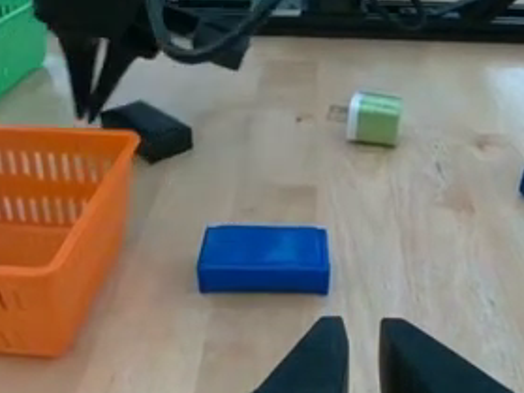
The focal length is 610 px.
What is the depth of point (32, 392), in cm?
23.8
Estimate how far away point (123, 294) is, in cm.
28.6
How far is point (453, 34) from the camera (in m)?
0.59
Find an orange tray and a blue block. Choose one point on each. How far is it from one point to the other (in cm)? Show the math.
Orange tray: pixel (38, 179), depth ≈ 30.9 cm
Blue block: pixel (267, 260), depth ≈ 28.5 cm
Difference across the image ≈ 12.5 cm
Depth difference = 30.9 − 28.5 = 2.4 cm
Straight-line distance = √(difference across the image² + depth difference²) = √(12.5² + 2.4²) = 12.7 cm
